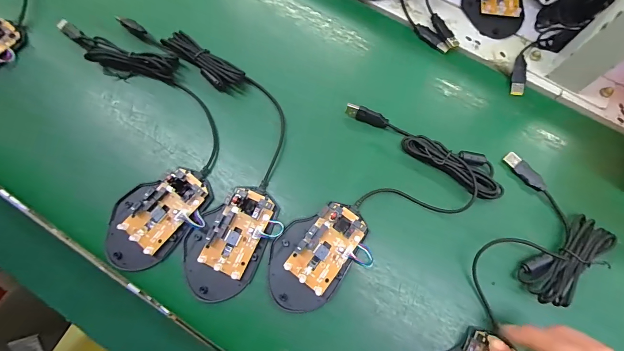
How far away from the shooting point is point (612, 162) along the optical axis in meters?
0.33

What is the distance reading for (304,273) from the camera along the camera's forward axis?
291 millimetres

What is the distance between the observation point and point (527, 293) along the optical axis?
0.933ft

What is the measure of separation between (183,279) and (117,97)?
216 millimetres

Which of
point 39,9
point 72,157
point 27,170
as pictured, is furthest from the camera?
point 72,157

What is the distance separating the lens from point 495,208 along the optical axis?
317mm

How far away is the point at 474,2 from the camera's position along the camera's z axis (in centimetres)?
37.4

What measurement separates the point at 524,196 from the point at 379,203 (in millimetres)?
152

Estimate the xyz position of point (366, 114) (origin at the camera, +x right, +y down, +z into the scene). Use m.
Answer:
(0.058, -0.064, 0.329)

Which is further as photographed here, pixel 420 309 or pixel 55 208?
pixel 55 208

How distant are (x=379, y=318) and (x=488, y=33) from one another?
349mm

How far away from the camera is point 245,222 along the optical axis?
0.31 metres

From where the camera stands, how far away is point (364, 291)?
11.49 inches

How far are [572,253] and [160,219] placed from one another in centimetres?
38.7

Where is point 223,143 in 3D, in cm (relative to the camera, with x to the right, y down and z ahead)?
(-9.3, -3.3, 34.1)

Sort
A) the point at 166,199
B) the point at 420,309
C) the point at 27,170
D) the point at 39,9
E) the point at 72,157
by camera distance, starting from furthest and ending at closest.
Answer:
the point at 72,157, the point at 27,170, the point at 39,9, the point at 166,199, the point at 420,309

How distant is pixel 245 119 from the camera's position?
13.73 inches

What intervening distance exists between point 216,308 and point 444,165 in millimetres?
257

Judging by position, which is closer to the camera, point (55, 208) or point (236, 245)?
point (236, 245)

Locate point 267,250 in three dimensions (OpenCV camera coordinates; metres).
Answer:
(-0.043, 0.073, 0.305)

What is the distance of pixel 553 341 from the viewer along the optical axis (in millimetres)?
225

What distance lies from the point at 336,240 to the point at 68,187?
0.74 meters

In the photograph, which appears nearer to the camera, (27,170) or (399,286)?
(399,286)
